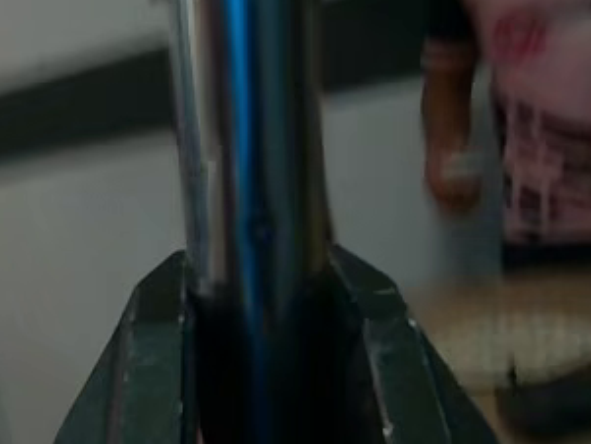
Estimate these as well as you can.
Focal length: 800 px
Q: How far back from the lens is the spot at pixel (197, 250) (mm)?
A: Roughly 87 millimetres.
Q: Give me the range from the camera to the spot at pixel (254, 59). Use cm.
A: 8.1 centimetres.
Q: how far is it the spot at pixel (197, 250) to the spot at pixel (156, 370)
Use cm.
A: It's about 1.7 centimetres.
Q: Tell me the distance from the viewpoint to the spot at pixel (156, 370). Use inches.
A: Close to 2.9 inches.
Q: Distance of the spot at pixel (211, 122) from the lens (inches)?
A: 3.2 inches from the camera.
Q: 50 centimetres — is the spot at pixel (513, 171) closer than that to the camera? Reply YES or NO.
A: NO
